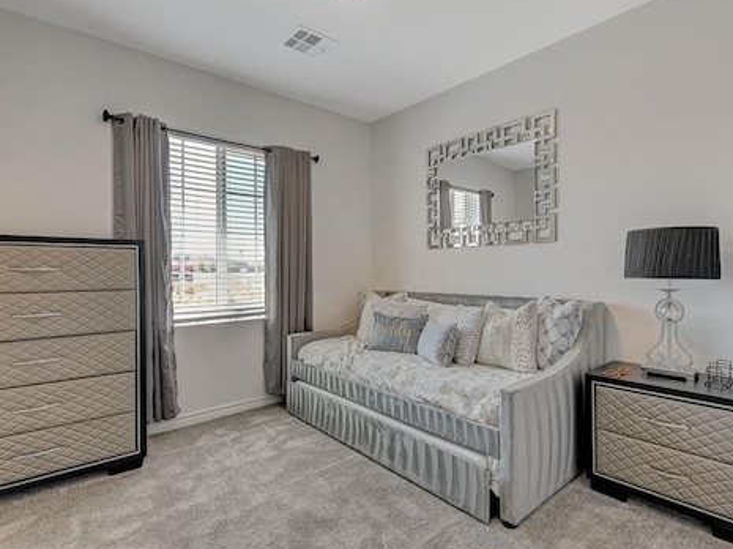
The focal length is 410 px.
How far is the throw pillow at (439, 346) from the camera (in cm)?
273.3
